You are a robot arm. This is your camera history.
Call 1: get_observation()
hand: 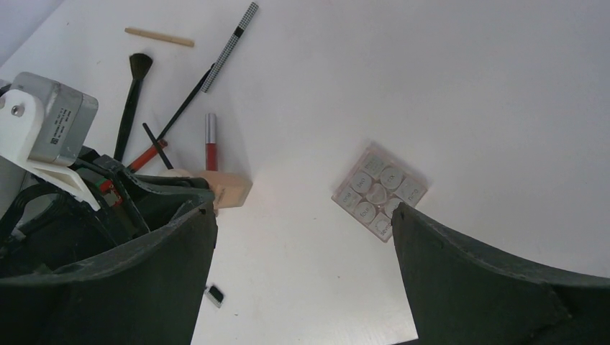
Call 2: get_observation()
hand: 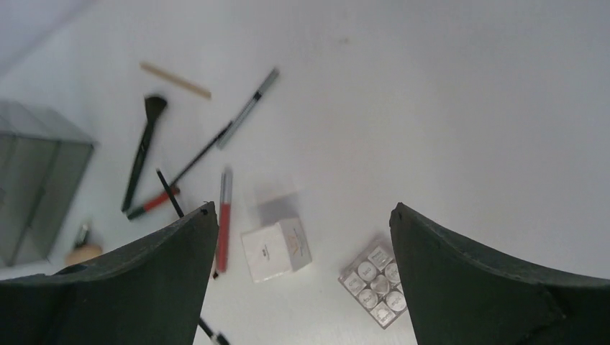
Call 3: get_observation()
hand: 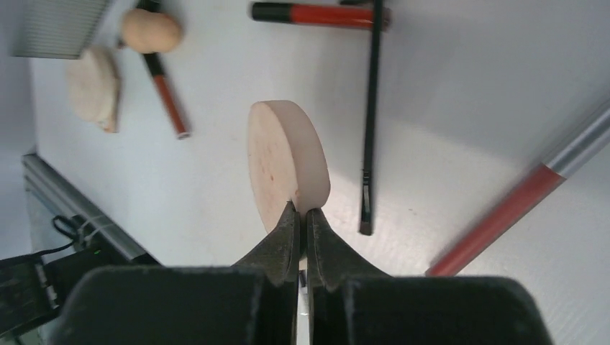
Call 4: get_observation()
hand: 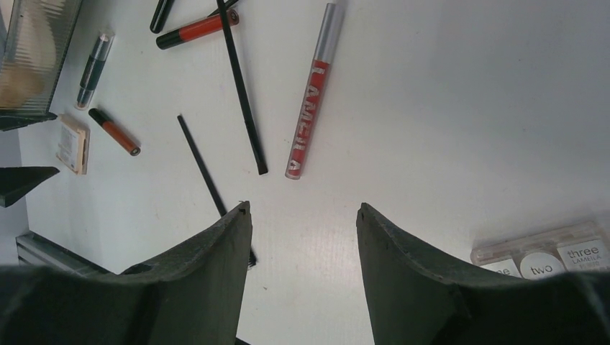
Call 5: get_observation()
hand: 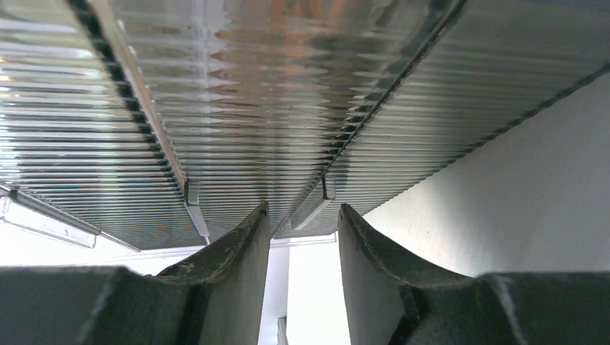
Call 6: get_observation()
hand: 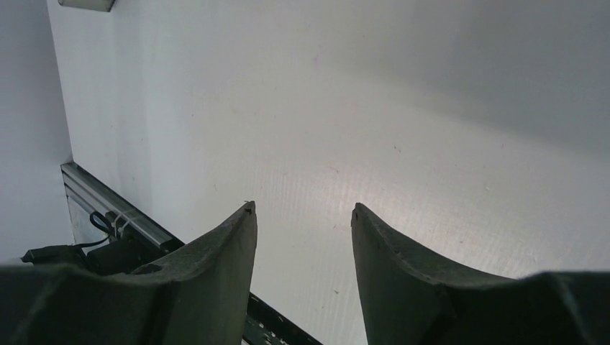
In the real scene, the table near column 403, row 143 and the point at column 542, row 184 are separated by 80 millimetres, point to point.
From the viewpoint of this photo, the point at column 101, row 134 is 494 millimetres away.
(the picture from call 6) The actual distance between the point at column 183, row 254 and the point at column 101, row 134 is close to 511 millimetres.
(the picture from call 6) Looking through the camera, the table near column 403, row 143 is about 207 millimetres away.
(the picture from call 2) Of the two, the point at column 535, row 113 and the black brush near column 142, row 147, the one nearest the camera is the point at column 535, row 113.
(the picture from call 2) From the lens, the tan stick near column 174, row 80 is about 464 millimetres away.
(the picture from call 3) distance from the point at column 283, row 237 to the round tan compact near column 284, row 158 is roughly 39 millimetres
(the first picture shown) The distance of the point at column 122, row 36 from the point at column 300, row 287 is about 484 millimetres.
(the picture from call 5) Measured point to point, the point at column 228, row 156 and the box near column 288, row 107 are 33 millimetres apart.
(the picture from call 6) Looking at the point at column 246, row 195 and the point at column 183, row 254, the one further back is the point at column 246, row 195.
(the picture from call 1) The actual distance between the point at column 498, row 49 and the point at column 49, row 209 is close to 372 millimetres.
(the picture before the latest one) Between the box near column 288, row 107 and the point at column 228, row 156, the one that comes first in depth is the box near column 288, row 107.
